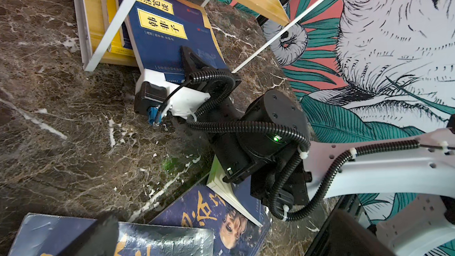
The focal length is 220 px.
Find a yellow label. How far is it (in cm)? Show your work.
Position in the image: (152, 21)
Opposite edges: (138, 17), (185, 34)
Apparent size = sqrt((185 - 138)^2 + (34 - 17)^2) = 50 px
Actual size ≈ 8.9 cm
Distance from the camera = focal length * actual size / apparent size = 220 * 8.9 / 50 = 39.2 cm
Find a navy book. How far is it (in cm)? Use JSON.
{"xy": [199, 209], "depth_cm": 33.1}
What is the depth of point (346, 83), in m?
0.78
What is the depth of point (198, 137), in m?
0.41
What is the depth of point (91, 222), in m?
0.23
